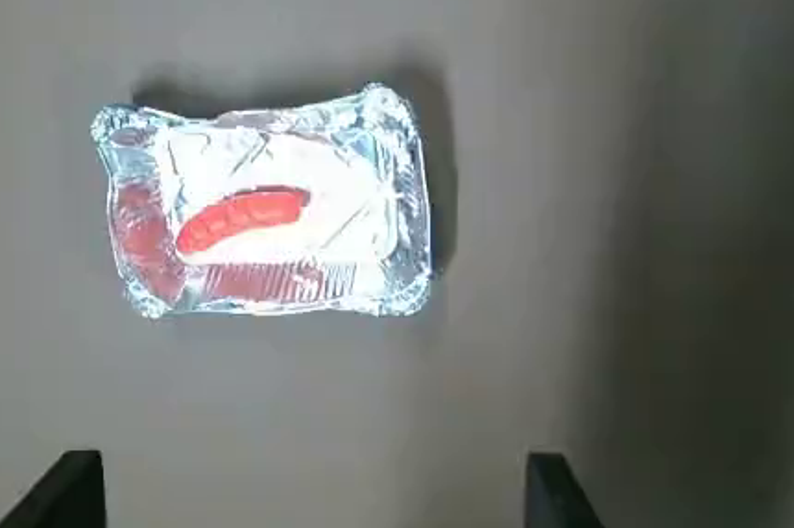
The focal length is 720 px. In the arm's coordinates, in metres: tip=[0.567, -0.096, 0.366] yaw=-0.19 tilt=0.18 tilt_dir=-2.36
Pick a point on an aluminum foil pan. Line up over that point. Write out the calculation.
Aluminum foil pan: at (401, 279)
Going straight down, the gripper lands at: (404, 169)
Error right in the picture: about -0.002 m
Error up in the picture: about -0.077 m
Picture right, in the arm's axes = (cos(yaw), sin(yaw)) = (cos(-0.19), sin(-0.19)) = (0.982, -0.189)
Picture up, in the arm's axes = (-sin(yaw), cos(yaw)) = (0.189, 0.982)
Move = error right * picture right + error up * picture up = -0.002 * (0.982, -0.189) + (-0.077) * (0.189, 0.982) = (-0.017, -0.075) m
New position = tip + move = (0.567, -0.096) + (-0.017, -0.075) = (0.550, -0.171) m
Length of the move = sqrt((-0.017)^2 + (-0.075)^2) = 0.077 m
Lined up before the move (within 0.02 m)? 0.077 >= 0.02, so no
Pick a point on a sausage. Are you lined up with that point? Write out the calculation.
Sausage: at (244, 218)
Going straight down, the gripper lands at: (404, 169)
Error right in the picture: about -0.116 m
Error up in the picture: about -0.041 m
Picture right, in the arm's axes = (cos(yaw), sin(yaw)) = (cos(-0.19), sin(-0.19)) = (0.982, -0.189)
Picture up, in the arm's axes = (-sin(yaw), cos(yaw)) = (0.189, 0.982)
Move = error right * picture right + error up * picture up = -0.116 * (0.982, -0.189) + (-0.041) * (0.189, 0.982) = (-0.122, -0.018) m
New position = tip + move = (0.567, -0.096) + (-0.122, -0.018) = (0.445, -0.114) m
Length of the move = sqrt((-0.122)^2 + (-0.018)^2) = 0.123 m
Lined up (within 0.02 m)? 0.123 >= 0.02, so no
